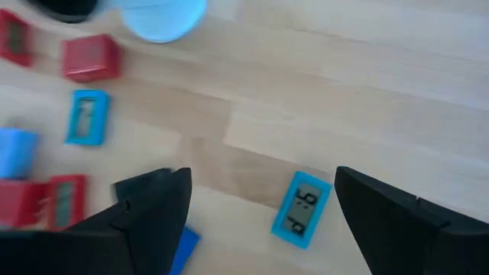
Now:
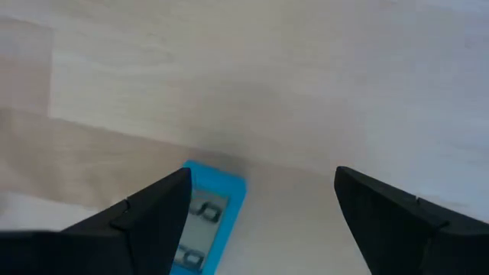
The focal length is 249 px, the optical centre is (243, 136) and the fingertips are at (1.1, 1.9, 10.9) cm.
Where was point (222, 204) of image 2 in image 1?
[317, 194]
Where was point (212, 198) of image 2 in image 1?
[311, 191]
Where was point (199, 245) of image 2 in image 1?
[302, 218]
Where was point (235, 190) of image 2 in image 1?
[324, 188]
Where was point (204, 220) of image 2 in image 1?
[306, 202]
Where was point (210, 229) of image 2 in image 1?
[309, 209]
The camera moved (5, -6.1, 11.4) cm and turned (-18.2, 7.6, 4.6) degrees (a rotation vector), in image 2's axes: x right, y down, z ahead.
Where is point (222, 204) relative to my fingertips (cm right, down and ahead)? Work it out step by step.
Same point in image 1: (317, 194)
Lens distortion: small
Without the rotation = (317, 194) rotated by (18.2, -7.6, -4.6) degrees = (282, 109)
Disparity in y = 109 - 204 = -95 px
Pixels from centre = 109 - 136 = -27 px
Depth = (focal length * move down - pixels from centre * move ahead) / disparity = (249 * (-6.1) - (-27) * 11.4) / (-95) = (-1518.9 - (-307.8)) / (-95) = -1211.1 / (-95) = 12.7 cm
Right of the camera = (x - centre x) * depth / focal length = (222 - 243) * 12.7 / 249 = -1.1 cm
Down from the camera = (y - centre y) * depth / focal length = (204 - 136) * 12.7 / 249 = 3.5 cm
From the fingertips = (right, down, depth) - fingertips = (-1.1, 3.5, 12.7) - (1.1, 1.9, 10.9) = (-2.2, 1.6, 1.8) cm
Is that point where the fingertips would close? no
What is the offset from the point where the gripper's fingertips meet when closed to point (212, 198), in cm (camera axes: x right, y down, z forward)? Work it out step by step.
Same point in image 1: (311, 191)
Lens distortion: small
Without the rotation = (311, 191) rotated by (18.2, -7.6, -4.6) degrees = (276, 106)
Disparity in y = 106 - 198 = -92 px
Pixels from centre = 106 - 136 = -30 px
Depth = (focal length * move down - pixels from centre * move ahead) / disparity = (249 * (-6.1) - (-30) * 11.4) / (-92) = (-1518.9 - (-342)) / (-92) = -1176.9 / (-92) = 12.8 cm
Right of the camera = (x - centre x) * depth / focal length = (212 - 243) * 12.8 / 249 = -1.6 cm
Down from the camera = (y - centre y) * depth / focal length = (198 - 136) * 12.8 / 249 = 3.2 cm
From the fingertips = (right, down, depth) - fingertips = (-1.6, 3.2, 12.8) - (1.1, 1.9, 10.9) = (-2.7, 1.3, 1.9) cm
Is that point where the fingertips would close? no
